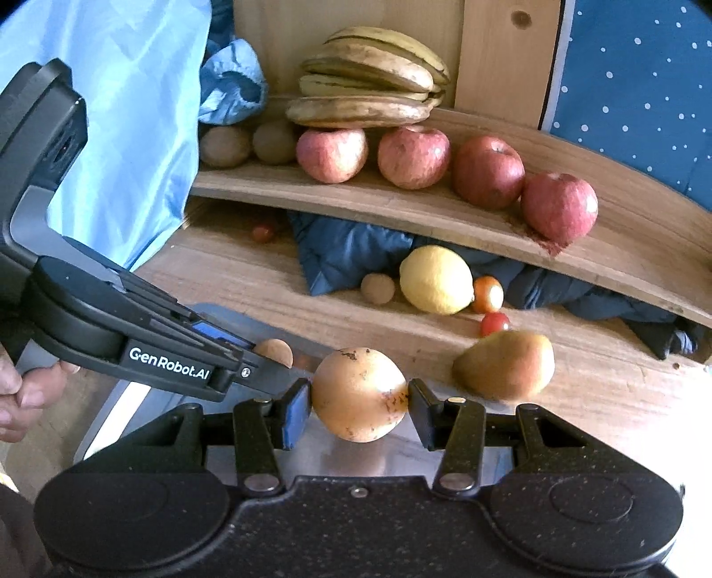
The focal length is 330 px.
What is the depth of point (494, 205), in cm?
26.5
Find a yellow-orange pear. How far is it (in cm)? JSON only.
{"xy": [359, 394], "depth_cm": 13.0}
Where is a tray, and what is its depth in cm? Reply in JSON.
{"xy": [116, 409], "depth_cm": 19.9}
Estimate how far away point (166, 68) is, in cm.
23.4
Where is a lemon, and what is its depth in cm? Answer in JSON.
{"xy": [435, 280], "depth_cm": 25.2}
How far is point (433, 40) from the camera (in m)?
0.24
